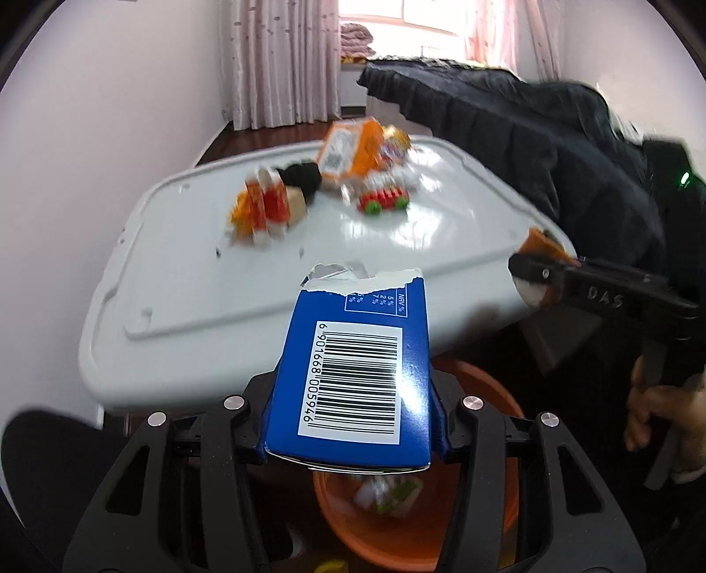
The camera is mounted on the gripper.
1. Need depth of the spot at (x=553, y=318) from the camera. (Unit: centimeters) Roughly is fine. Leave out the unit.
41
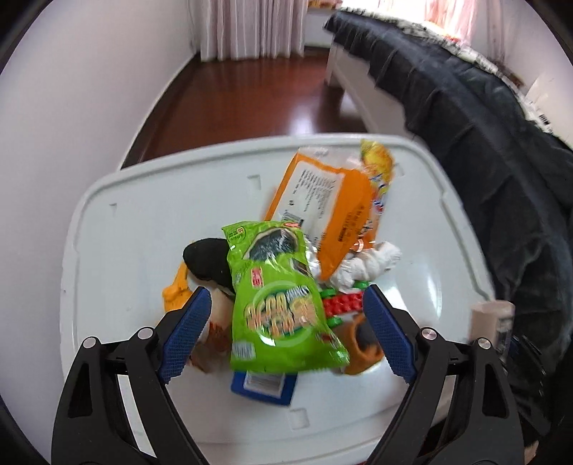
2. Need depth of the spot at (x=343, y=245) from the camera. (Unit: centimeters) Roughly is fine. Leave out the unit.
20
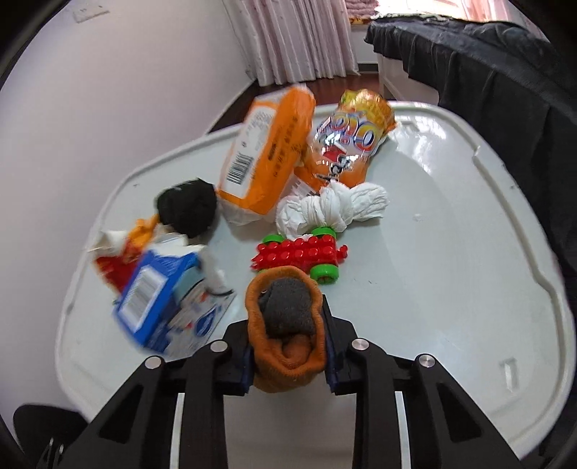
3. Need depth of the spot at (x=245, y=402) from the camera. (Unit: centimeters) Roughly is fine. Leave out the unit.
12
